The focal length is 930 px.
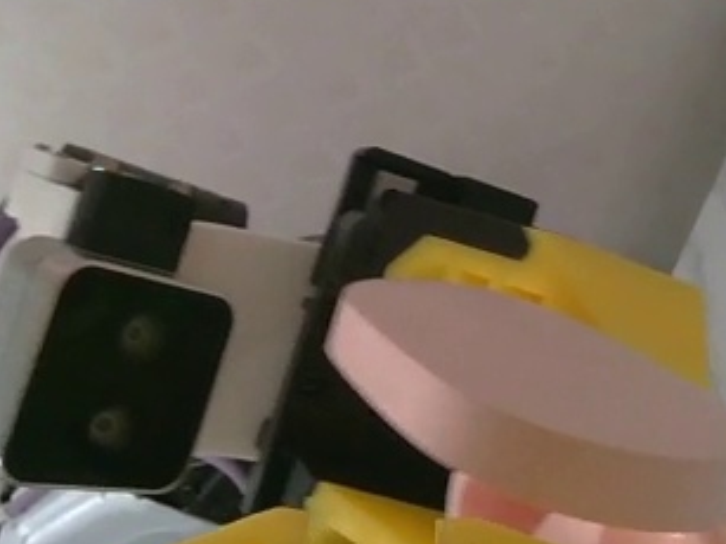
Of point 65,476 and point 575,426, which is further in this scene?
point 65,476

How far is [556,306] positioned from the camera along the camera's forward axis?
149 millimetres

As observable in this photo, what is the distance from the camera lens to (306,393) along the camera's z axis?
198 millimetres

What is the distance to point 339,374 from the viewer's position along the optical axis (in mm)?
198

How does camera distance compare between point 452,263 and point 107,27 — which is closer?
point 452,263

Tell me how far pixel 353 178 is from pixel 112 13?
53.3cm

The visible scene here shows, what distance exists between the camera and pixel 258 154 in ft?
2.415

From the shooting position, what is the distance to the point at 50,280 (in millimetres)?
163

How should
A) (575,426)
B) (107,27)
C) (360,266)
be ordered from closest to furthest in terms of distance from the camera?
(575,426), (360,266), (107,27)

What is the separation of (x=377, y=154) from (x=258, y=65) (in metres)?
0.523

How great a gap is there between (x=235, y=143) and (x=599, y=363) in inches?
25.36

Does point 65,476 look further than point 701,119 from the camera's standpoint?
No

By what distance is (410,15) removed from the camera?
0.707 m

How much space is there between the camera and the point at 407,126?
2.435 feet

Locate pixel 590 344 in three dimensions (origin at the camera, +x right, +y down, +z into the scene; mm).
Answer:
(28, 9, 115)

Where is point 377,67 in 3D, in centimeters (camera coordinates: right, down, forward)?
(1.1, -16.2, 72.0)

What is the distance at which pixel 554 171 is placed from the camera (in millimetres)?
774

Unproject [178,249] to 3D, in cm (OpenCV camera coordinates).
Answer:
(-3.7, -0.5, 18.7)

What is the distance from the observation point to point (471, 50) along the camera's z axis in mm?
723

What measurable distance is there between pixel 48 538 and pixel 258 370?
421mm

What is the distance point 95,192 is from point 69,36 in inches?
21.91

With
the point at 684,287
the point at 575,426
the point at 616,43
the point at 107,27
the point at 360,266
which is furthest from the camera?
the point at 616,43

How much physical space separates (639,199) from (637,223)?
0.022m
